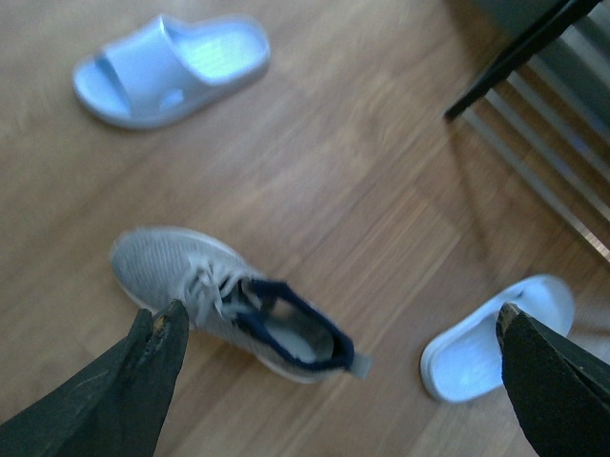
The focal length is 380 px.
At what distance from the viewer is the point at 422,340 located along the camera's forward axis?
484mm

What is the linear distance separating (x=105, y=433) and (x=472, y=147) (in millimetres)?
615

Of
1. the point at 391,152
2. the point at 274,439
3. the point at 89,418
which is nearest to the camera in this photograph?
the point at 89,418

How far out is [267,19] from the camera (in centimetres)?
55.3

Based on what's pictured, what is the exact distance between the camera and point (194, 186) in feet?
1.525

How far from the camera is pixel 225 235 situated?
0.458m

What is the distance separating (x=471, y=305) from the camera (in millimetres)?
512

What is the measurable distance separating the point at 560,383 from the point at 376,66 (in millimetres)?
581

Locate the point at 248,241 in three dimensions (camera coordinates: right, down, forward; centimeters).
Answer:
(-6.9, 1.1, 46.3)

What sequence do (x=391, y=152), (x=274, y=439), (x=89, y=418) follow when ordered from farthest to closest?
1. (x=391, y=152)
2. (x=274, y=439)
3. (x=89, y=418)

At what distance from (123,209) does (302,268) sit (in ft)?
0.725

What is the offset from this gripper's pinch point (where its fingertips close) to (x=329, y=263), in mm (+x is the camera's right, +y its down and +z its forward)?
(22, 18, 380)

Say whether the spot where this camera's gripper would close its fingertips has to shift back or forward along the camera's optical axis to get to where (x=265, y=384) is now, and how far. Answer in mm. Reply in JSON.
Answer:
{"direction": "forward", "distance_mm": 322}

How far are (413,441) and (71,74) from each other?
0.602 m

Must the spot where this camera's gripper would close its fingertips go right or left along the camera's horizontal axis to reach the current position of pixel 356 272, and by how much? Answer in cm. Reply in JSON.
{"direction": "right", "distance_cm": 5.8}

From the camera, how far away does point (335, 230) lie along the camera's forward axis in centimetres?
49.5

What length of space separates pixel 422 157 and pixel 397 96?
0.338 feet

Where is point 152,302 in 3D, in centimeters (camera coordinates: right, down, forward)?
(-14.7, 6.7, 36.4)

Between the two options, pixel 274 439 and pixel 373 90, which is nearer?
pixel 274 439

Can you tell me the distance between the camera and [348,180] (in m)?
0.517

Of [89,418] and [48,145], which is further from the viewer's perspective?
[48,145]

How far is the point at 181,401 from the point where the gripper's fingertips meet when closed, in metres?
0.365

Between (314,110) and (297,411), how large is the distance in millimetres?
388

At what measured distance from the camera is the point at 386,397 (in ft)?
1.495

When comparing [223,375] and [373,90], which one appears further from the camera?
[373,90]

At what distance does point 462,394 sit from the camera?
0.460m

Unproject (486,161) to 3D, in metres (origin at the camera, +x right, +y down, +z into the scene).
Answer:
(0.279, -0.109, 0.580)
